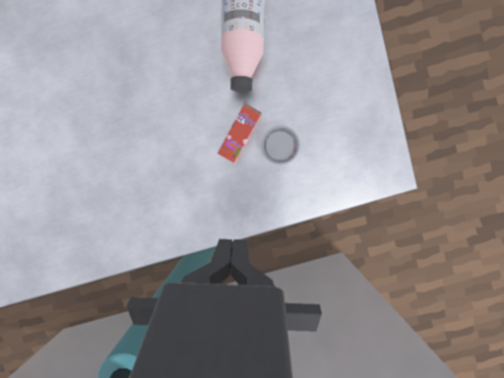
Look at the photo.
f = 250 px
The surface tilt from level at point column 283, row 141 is 0 deg.
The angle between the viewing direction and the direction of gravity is 7 deg.
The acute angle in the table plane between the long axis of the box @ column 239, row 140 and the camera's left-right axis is 61 deg.
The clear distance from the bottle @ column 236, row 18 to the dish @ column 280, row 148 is 0.057 meters.
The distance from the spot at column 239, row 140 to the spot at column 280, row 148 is 0.063 meters.
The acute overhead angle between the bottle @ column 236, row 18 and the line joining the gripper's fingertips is 89 deg.
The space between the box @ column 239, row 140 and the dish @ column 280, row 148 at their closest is 0.017 meters.
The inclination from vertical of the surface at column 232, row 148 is 90 deg.
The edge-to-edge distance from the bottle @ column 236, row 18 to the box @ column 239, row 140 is 0.016 meters.
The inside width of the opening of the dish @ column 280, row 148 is 0.050 meters.
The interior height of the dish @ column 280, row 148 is 0.009 meters.
